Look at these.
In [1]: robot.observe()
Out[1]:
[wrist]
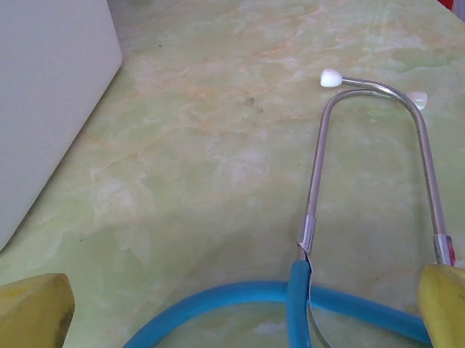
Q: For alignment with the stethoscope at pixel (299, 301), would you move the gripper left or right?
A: right
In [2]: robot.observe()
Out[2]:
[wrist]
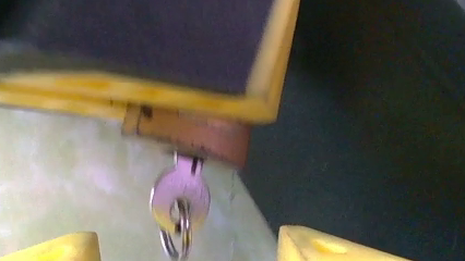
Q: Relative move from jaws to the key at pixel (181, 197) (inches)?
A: left: 0.1 inches / up: 0.4 inches / forward: 0.2 inches
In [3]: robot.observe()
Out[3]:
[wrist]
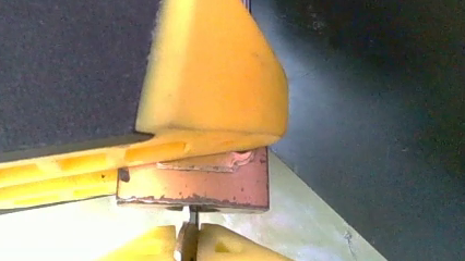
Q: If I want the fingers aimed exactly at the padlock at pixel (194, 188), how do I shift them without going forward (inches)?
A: right: 0.0 inches / up: 0.9 inches
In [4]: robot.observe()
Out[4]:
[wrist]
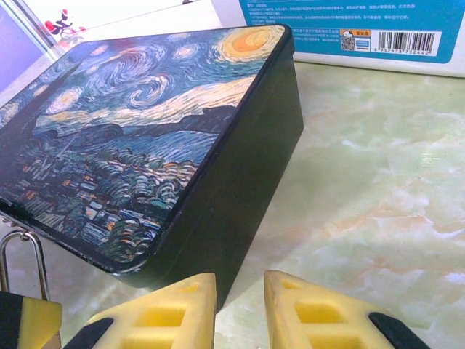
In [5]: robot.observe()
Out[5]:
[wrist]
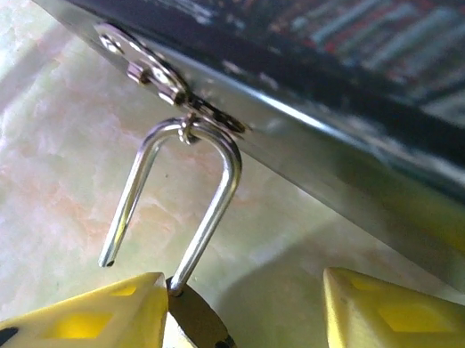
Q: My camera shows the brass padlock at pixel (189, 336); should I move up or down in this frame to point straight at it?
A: down
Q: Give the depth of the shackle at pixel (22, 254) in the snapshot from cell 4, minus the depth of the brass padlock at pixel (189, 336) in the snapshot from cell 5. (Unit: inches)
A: 6.1 inches
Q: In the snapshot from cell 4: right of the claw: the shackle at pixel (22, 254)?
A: no
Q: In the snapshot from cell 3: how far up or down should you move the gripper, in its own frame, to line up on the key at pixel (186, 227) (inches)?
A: up: 0.3 inches
